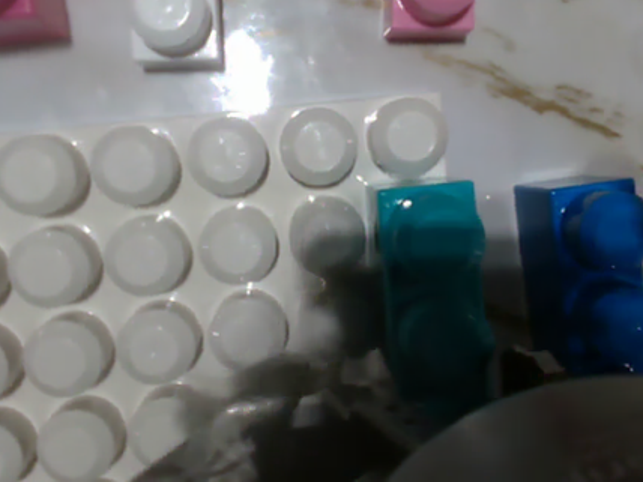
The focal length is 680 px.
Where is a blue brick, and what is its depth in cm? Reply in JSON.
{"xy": [588, 221], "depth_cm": 22.9}
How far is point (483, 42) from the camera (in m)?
0.273
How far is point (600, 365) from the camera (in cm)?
24.4
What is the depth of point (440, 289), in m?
0.197
